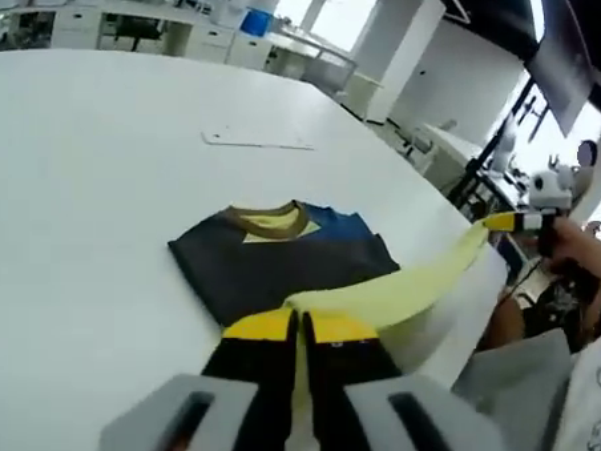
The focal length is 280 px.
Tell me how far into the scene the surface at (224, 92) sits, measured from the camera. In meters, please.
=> 0.736 m.
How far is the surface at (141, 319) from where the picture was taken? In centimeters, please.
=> Approximately 23.4 cm.
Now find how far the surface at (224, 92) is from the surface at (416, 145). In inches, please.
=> That's roughly 113.3 in.
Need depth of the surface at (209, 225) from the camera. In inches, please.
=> It's about 13.8 in away.
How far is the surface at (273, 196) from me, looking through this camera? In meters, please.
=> That's 0.474 m.
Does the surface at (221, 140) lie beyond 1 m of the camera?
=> No
